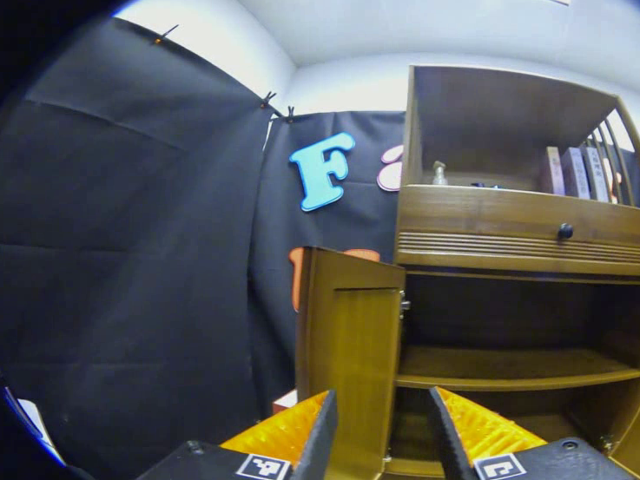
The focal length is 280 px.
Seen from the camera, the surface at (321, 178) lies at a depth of 104.0cm.
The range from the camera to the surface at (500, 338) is 57.1cm.
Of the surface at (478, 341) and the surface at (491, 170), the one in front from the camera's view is the surface at (478, 341).
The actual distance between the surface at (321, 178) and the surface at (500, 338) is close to 86.6cm.
